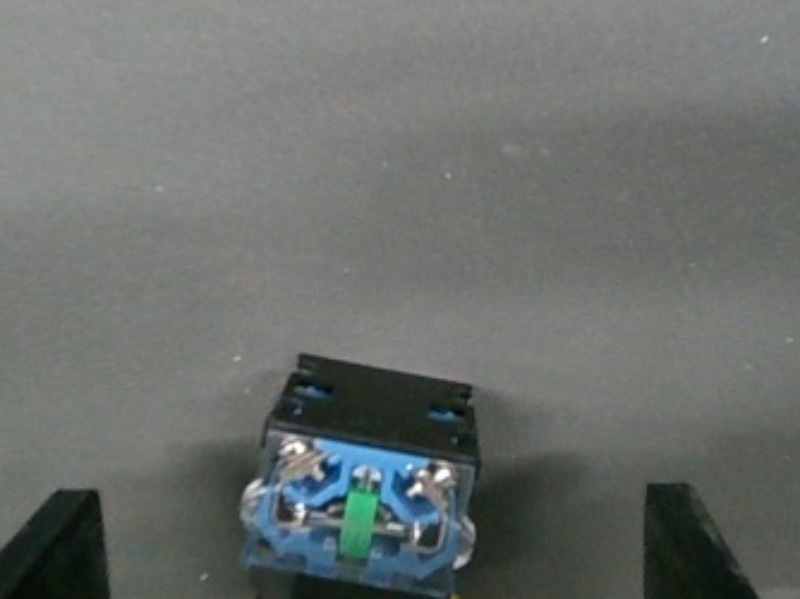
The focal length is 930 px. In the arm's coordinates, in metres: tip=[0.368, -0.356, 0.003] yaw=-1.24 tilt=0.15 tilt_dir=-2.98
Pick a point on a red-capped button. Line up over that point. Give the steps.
Red-capped button: pixel (353, 533)
Spot straight below the gripper: (377, 548)
Error right in the picture ~ -0.003 m
Error up in the picture ~ 0.014 m
Picture right, in the arm's axes = (cos(yaw), sin(yaw)) = (cos(-1.24), sin(-1.24)) = (0.325, -0.946)
Picture up, in the arm's axes = (-sin(yaw), cos(yaw)) = (0.946, 0.325)
Move = error right * picture right + error up * picture up = -0.003 * (0.325, -0.946) + 0.014 * (0.946, 0.325) = (0.012, 0.007) m
Goal = tip + move = (0.368, -0.356) + (0.012, 0.007) = (0.380, -0.349) m
Length of the move = sqrt(0.012**2 + 0.007**2) = 0.014 m
Lined up to begin with (within 0.02 m)? 0.014 < 0.02, so yes
